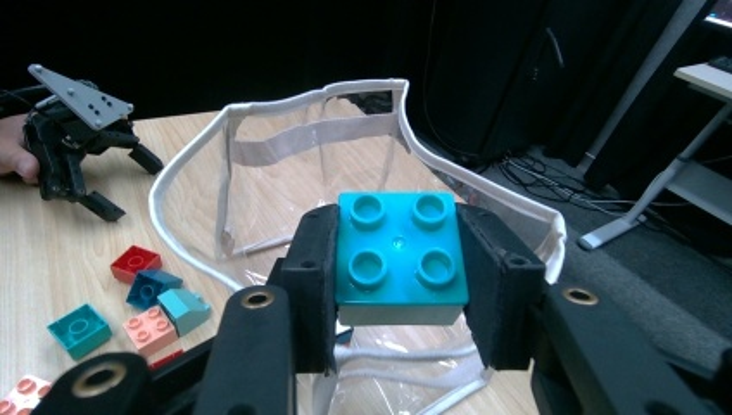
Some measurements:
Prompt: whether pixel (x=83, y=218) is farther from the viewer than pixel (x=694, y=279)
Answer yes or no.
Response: No

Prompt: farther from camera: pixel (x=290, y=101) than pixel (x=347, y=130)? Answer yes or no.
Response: No

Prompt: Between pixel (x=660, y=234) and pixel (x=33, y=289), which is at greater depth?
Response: Pixel (x=660, y=234)

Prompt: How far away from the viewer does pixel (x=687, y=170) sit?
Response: Approximately 1.56 m

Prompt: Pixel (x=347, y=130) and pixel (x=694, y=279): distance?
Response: Approximately 1.89 m

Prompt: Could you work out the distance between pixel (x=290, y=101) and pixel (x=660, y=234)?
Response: Approximately 2.10 m

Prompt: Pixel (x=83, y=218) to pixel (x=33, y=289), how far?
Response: Approximately 0.10 m

